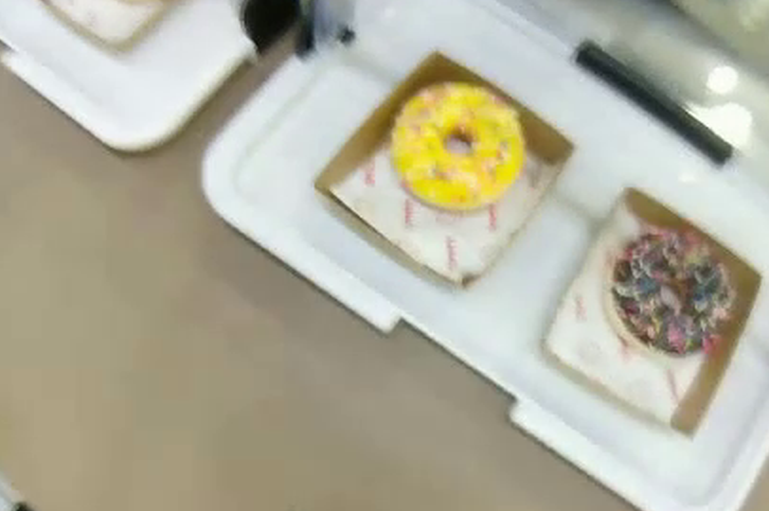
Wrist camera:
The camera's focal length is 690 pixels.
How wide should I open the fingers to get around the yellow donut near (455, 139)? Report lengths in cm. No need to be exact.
It measures about 9 cm.
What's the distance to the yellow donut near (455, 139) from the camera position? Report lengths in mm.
Close to 472 mm.
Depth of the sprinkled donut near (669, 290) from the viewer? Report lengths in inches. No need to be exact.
About 18 in.
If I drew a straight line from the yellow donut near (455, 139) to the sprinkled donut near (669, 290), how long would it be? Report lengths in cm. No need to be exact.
roughly 18 cm
